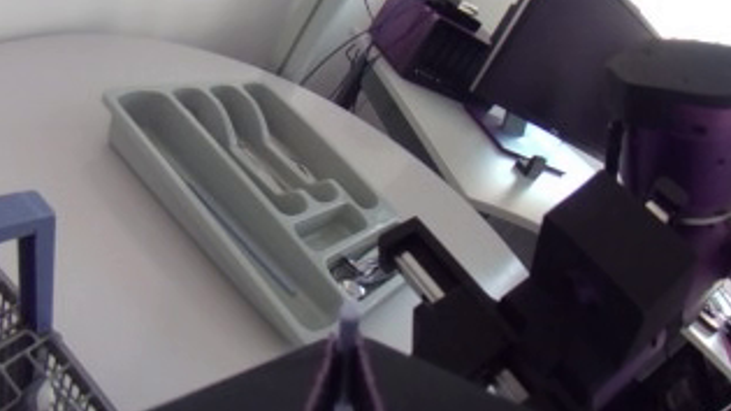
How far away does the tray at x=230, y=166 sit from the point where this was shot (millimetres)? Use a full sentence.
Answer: The tray at x=230, y=166 sits 558 millimetres from the camera.
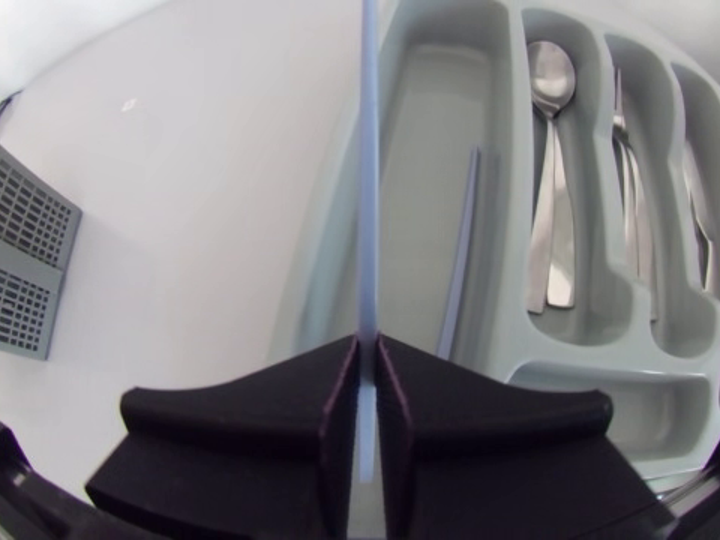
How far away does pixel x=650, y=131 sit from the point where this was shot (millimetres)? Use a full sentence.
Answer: Pixel x=650, y=131 sits 165 millimetres from the camera.
